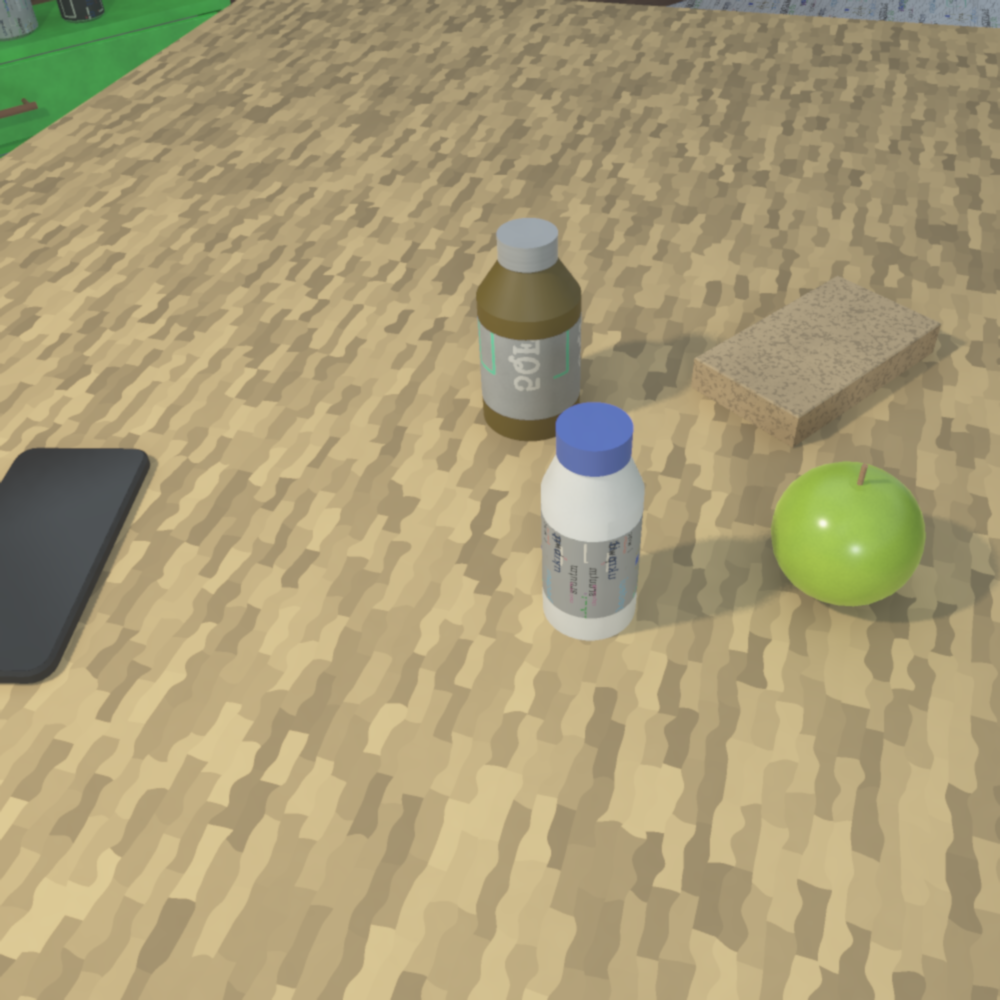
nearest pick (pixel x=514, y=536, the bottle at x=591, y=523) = bottle at x=591, y=523
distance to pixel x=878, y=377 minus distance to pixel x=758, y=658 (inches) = 4.9
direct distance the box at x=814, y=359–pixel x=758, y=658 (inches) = 7.8
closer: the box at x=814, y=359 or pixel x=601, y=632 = pixel x=601, y=632
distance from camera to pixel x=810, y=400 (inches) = 21.0
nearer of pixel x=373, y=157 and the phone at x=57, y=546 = phone at x=57, y=546
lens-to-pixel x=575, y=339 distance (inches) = 20.6
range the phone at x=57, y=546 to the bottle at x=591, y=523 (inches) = 10.6
